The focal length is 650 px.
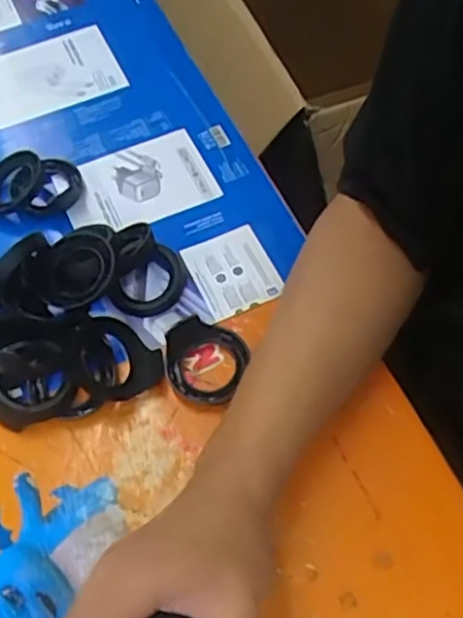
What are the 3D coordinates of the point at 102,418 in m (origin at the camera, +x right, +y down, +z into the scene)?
(-0.094, 0.080, 0.474)

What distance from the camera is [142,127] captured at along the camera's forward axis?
0.618m

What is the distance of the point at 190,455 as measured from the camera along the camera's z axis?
454 millimetres

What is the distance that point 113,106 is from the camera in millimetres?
636

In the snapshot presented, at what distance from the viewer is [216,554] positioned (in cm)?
34.3

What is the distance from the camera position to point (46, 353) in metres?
0.480

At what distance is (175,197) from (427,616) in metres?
0.380

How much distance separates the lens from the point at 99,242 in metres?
0.493

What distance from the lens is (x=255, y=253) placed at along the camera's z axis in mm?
536

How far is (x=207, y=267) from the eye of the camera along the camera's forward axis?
537 millimetres

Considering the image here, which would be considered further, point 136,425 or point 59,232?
point 59,232

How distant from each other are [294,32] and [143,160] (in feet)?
1.914

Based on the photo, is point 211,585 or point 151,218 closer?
point 211,585

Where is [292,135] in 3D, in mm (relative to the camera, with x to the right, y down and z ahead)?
(67, -188, 713)

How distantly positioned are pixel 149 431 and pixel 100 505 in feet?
0.198

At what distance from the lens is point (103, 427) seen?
0.472 metres

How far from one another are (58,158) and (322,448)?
351 mm

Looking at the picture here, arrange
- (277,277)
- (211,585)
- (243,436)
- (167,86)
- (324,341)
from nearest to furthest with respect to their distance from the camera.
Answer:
(211,585) < (243,436) < (324,341) < (277,277) < (167,86)

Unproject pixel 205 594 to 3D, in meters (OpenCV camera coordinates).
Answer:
(-0.014, 0.147, 0.331)

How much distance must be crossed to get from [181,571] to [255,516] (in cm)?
5.6

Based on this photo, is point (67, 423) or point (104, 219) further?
point (104, 219)

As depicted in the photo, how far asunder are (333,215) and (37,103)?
1.107 feet

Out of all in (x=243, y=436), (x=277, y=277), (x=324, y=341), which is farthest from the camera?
(x=277, y=277)
